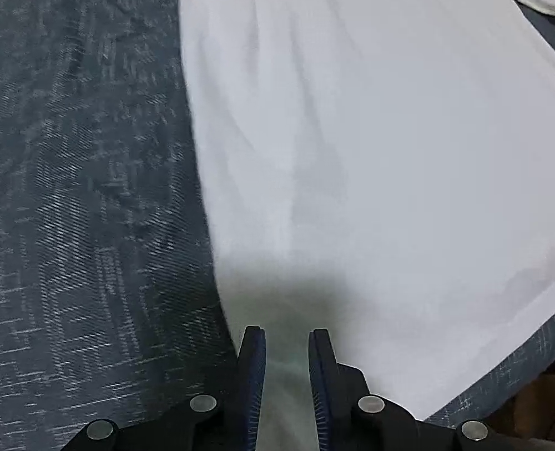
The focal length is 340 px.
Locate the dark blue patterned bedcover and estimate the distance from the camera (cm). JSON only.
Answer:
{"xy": [5, 200], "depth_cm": 13.5}

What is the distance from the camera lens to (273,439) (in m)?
0.14

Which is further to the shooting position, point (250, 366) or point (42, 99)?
point (42, 99)

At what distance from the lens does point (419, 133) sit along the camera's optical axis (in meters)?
0.21

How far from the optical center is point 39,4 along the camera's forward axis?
16.7 centimetres

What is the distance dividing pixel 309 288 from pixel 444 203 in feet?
0.34

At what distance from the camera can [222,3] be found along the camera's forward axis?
0.20 m

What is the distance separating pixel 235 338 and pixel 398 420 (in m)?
0.09

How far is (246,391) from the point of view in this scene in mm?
85

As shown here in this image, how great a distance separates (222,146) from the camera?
17.1 cm

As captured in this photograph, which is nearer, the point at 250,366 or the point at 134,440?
the point at 134,440

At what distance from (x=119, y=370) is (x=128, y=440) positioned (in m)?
0.07

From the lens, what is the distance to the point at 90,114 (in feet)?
0.53

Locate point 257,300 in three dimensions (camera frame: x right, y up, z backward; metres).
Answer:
(-0.009, -0.034, -0.155)

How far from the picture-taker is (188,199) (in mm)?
160

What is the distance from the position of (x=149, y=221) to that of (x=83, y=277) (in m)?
0.04

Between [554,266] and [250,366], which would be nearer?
[250,366]

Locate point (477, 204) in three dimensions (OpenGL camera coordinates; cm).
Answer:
(13.3, 1.6, -20.2)
